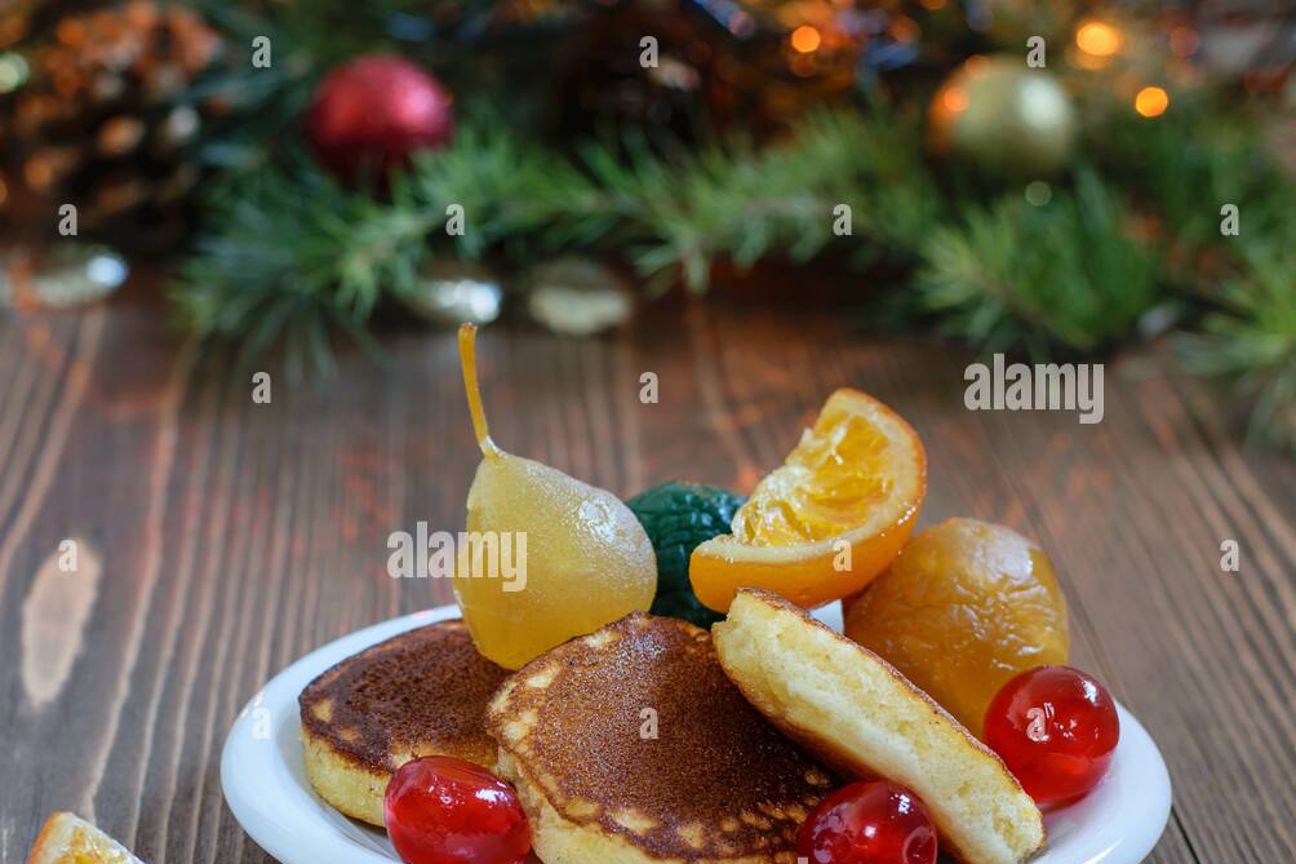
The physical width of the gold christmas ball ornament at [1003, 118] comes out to 5 centimetres.
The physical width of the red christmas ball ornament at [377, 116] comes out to 5 centimetres.
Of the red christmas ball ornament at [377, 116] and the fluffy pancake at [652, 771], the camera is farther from the red christmas ball ornament.
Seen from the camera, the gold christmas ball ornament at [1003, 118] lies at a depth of 95 centimetres.
